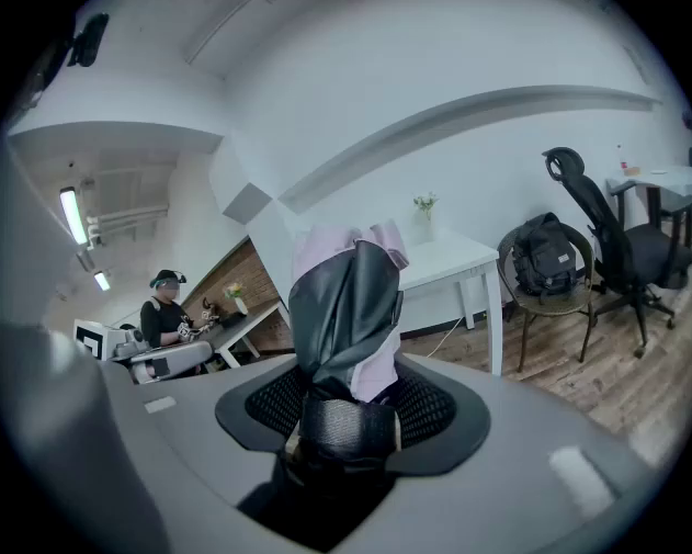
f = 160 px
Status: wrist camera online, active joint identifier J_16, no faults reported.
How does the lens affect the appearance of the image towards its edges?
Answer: The wide-angle lens bends straight lines into curves and leaves the corners dark.
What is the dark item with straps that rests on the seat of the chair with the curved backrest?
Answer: It is a backpack.
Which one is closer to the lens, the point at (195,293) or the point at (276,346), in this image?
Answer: The point at (276,346).
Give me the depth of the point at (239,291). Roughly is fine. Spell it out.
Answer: One hundred sixty-seven centimetres.
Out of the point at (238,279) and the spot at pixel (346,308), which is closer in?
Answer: The spot at pixel (346,308).
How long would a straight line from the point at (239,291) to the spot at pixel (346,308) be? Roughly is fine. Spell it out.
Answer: One hundred ninety-nine centimetres.
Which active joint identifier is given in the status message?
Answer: The active joint identifier is J_16.
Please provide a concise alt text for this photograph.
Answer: A fisheye view from a gripper holding a black and pale pink item in a white-walled room with tables, chairs and a seated person.
